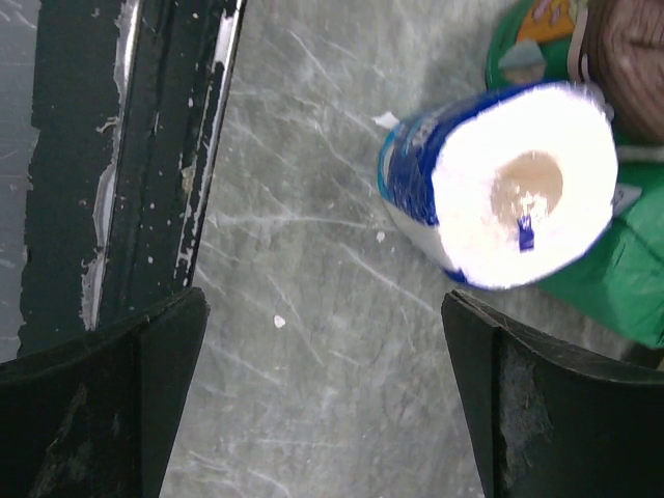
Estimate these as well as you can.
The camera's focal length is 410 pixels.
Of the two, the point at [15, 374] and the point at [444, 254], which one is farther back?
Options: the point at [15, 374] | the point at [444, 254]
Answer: the point at [444, 254]
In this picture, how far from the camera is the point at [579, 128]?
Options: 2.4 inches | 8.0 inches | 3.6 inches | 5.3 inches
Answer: 8.0 inches
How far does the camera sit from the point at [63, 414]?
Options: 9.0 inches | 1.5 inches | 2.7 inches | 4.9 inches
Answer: 2.7 inches
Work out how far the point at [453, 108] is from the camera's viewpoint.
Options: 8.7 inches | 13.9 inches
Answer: 8.7 inches
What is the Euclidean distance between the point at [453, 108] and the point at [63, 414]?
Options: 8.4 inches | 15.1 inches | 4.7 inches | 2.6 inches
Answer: 8.4 inches
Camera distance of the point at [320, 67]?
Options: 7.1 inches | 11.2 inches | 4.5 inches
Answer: 11.2 inches
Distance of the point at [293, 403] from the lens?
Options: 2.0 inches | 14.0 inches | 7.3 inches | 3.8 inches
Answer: 14.0 inches
